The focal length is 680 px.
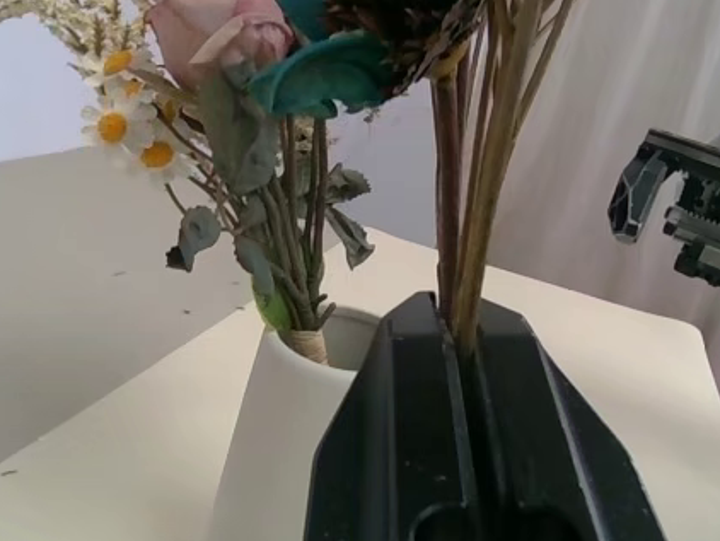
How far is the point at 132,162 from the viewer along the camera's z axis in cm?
18.7

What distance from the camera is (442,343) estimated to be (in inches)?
3.05

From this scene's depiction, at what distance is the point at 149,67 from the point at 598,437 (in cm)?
15.7

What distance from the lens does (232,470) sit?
0.766ft

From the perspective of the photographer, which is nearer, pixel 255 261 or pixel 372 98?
pixel 372 98

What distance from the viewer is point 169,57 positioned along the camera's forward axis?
0.175 meters

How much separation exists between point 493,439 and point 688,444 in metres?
0.495

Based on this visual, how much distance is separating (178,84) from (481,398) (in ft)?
0.457

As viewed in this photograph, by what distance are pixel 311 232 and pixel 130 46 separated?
8.1 cm

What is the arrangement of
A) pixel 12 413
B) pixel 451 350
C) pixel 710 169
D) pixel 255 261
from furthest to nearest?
pixel 12 413 → pixel 710 169 → pixel 255 261 → pixel 451 350

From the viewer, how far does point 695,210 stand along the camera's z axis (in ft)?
0.924

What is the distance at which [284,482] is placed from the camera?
8.62 inches

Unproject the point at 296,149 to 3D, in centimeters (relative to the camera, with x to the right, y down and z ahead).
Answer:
(-2.1, -4.0, 22.5)

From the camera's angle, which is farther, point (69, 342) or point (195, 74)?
point (69, 342)

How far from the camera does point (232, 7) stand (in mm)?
171

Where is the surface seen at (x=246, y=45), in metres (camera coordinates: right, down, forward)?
(-0.029, -0.058, 0.172)

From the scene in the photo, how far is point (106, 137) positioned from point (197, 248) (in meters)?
0.038

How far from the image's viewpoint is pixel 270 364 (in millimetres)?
217

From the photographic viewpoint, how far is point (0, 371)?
0.412 metres

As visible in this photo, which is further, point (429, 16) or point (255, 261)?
point (255, 261)

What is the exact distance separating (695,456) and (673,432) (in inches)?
1.24

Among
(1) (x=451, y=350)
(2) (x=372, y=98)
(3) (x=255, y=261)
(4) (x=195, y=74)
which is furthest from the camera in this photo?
(3) (x=255, y=261)

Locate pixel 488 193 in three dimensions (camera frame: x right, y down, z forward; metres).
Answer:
(0.016, -0.009, 0.081)
